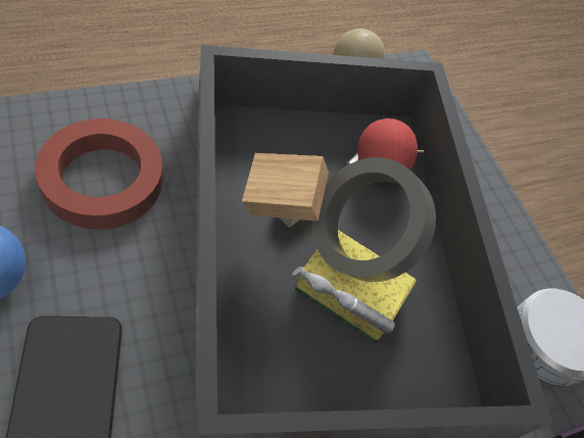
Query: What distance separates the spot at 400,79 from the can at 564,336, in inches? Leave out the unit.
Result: 12.0
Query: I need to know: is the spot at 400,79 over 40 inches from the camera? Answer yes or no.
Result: no
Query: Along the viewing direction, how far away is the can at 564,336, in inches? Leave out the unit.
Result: 20.5
